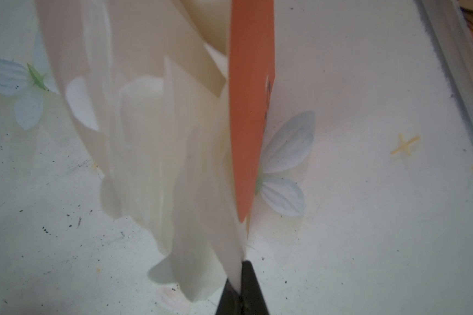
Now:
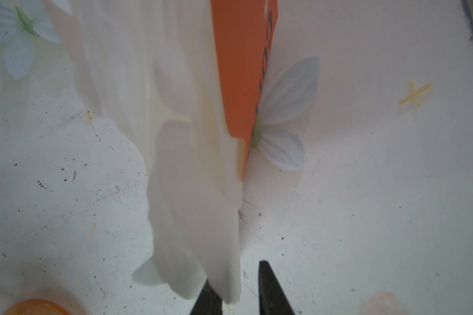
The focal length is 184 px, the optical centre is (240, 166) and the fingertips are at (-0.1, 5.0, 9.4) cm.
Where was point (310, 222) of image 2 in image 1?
[312, 266]
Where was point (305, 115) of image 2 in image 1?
[304, 164]
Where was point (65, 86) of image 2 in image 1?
[72, 136]
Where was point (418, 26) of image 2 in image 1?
[403, 84]
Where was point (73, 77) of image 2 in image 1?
[81, 130]
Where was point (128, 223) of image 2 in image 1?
[133, 268]
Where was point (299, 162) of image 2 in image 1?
[299, 207]
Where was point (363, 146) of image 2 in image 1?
[359, 193]
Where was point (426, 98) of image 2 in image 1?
[415, 149]
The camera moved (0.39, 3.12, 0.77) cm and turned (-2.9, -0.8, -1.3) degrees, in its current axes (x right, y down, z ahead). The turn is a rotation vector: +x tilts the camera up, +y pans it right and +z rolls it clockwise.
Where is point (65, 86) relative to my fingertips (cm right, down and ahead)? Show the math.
Match in image 1: (72, 136)
Lens distortion: small, but non-square pixels can throw off triangulation
Estimated depth ≈ 17.9 cm
Right of the camera ≈ -17.1 cm
Down from the camera ≈ -7.4 cm
Offset = (right, down, depth) - fingertips = (-17.1, -7.4, 17.9) - (-0.1, 5.0, 9.4) = (-17.0, -12.4, 8.5) cm
Between the fingers? no
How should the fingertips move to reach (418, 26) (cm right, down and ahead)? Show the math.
Match in image 1: (403, 84)
Lens distortion: small
Corrected for the turn = (403, 84) rotated by (2.9, 0.8, 1.3) degrees = (414, 75)
Parallax in y = 75 - 26 = 49 px
Pixels from centre = 75 - 166 = -91 px
Depth = (focal length × move down - pixels from centre × move ahead) / parallax = (184 × 3.12 - (-91) × 0.77) / 49 = (574.08 - (-70.07)) / 49 = 644.15 / 49 = 13.1 cm
Right of the camera ≈ 12.6 cm
Down from the camera ≈ -9.4 cm
Offset = (right, down, depth) - fingertips = (12.6, -9.4, 13.1) - (-0.1, 5.0, 9.4) = (12.7, -14.4, 3.7) cm
Between the fingers? no
